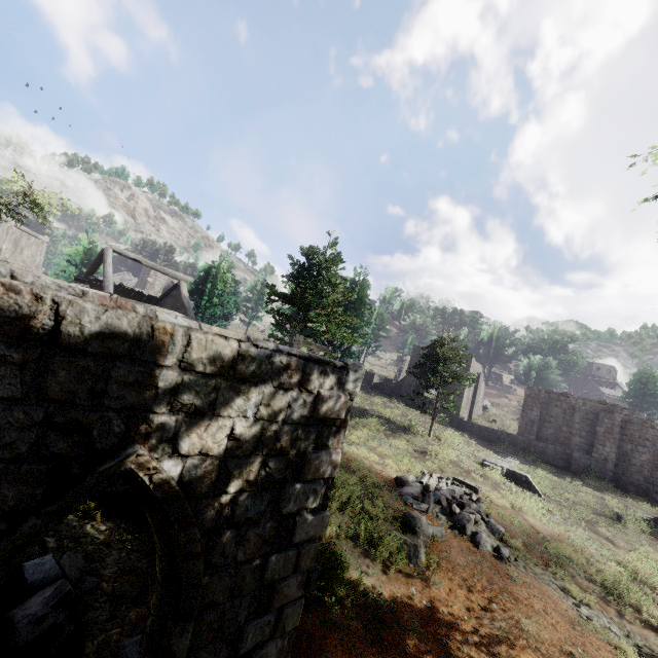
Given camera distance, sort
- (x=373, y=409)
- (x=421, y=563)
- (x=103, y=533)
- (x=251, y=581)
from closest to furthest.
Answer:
(x=251, y=581) → (x=103, y=533) → (x=421, y=563) → (x=373, y=409)

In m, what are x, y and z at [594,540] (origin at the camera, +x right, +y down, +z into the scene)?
(12.09, 9.61, 14.96)

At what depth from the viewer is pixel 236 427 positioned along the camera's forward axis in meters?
3.64

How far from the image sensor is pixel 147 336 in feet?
9.46

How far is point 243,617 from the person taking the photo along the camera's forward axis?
3.99 meters

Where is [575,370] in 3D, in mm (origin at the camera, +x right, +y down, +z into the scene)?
(45748, 7736, 61125)

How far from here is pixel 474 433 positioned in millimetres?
29891

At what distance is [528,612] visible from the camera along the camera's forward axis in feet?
26.7

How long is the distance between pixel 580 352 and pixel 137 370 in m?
76.1

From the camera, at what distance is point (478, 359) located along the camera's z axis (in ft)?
226

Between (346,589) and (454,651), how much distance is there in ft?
7.84

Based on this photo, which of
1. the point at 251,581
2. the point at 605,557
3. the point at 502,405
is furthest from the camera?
the point at 502,405

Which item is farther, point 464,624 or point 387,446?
point 387,446

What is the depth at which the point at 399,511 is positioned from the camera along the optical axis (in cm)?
1107

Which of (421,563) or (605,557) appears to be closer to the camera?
(421,563)

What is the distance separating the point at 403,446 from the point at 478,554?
9557mm

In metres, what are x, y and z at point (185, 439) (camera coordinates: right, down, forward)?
(-1.41, 1.09, 3.23)

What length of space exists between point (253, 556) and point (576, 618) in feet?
33.5

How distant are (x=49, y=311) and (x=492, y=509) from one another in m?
16.7

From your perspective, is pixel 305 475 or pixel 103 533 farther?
pixel 103 533

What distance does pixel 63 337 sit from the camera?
2.46m

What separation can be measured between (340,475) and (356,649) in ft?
20.7

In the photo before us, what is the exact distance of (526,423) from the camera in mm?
27906
